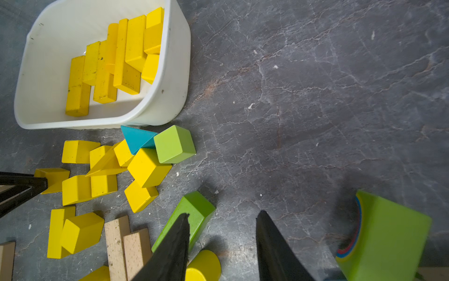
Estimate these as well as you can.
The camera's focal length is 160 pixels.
Query: For the teal triangle near (138, 137), the stationary target, which direction must the green toy near (382, 253) be moved horizontally in the image?
Result: Left.
Query: Compared with the green toy near (382, 253), is the green cube near (175, 147) on the right or the left in the picture?
Result: Left.
Query: The yellow cylinder near (204, 267): which way does the green toy near (382, 253) have to move to get there, right or left?
Result: Left.
Query: Quick one: is the green toy near (382, 253) closer to the lens than the teal triangle near (138, 137), or farther?
Result: Closer.
Query: Based on this camera view, which vertical direction (down or up) decreases the gripper's distance from the yellow cylinder near (204, 267)?
Result: Down.
Query: Looking at this image, if the gripper moves 20 cm forward, will the fingertips stop short of the green cube near (175, 147)?
Result: No.
